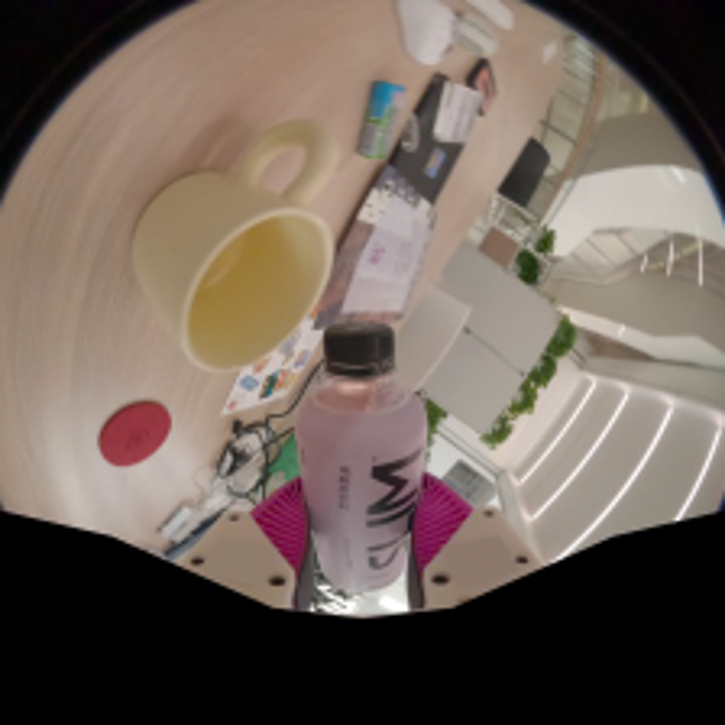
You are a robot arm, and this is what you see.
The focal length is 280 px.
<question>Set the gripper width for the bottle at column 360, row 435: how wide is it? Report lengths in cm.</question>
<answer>4.5 cm</answer>
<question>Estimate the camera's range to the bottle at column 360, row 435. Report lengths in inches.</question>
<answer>3.6 in</answer>
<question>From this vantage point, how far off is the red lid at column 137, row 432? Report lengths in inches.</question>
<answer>7.8 in</answer>
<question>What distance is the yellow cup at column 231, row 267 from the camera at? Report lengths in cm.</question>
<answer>17.5 cm</answer>
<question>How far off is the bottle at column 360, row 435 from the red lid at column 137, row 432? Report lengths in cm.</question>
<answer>24.7 cm</answer>
